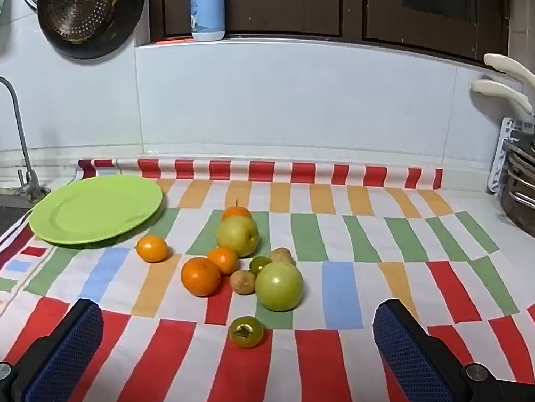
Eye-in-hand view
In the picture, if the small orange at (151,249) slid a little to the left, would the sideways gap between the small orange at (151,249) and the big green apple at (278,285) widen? yes
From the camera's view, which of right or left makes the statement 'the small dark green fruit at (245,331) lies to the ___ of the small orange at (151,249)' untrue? left
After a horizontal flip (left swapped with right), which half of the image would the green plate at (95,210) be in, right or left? right
